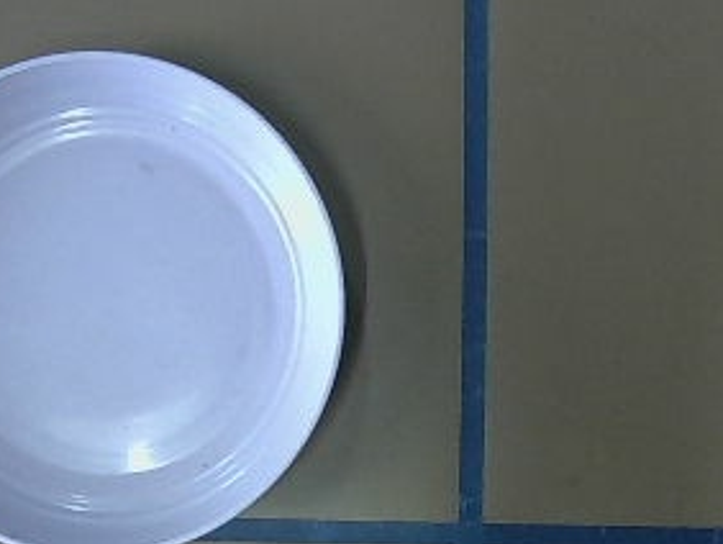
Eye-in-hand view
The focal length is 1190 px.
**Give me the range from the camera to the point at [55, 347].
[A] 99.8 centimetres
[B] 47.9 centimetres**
B

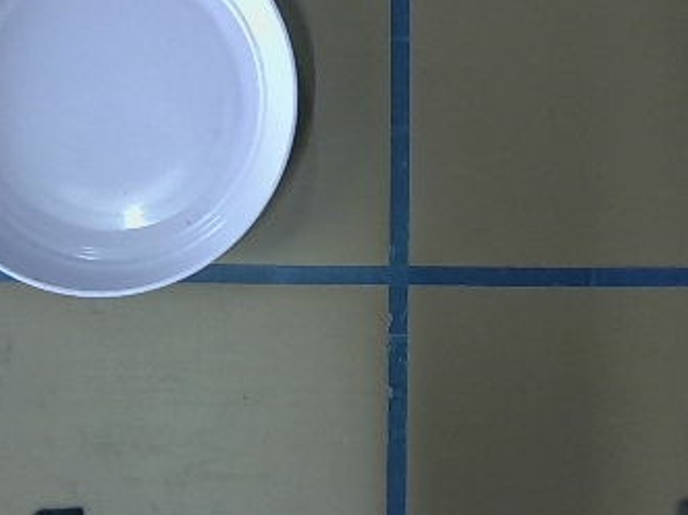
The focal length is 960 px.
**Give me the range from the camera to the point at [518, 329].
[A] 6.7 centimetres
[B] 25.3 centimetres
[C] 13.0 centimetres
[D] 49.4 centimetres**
D

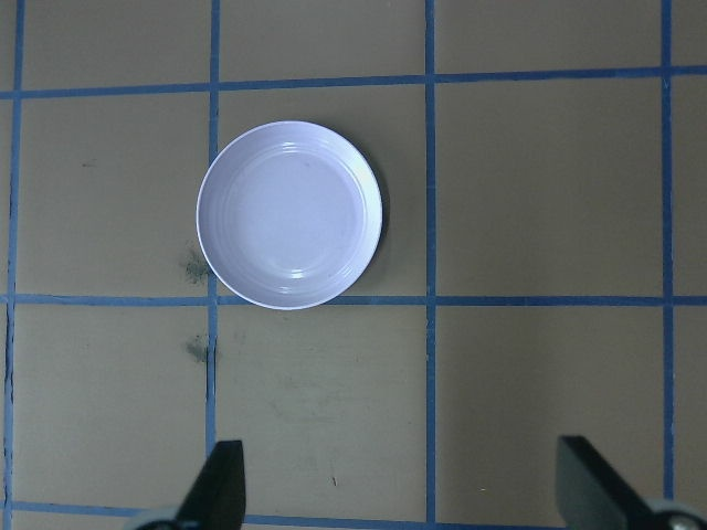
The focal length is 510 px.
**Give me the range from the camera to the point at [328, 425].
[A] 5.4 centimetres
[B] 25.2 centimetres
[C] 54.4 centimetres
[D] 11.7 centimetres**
C

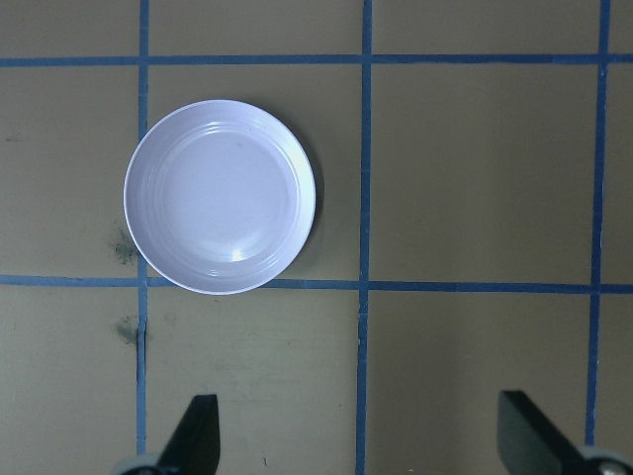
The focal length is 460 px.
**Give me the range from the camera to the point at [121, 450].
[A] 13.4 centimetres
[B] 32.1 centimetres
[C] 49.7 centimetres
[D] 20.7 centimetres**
C

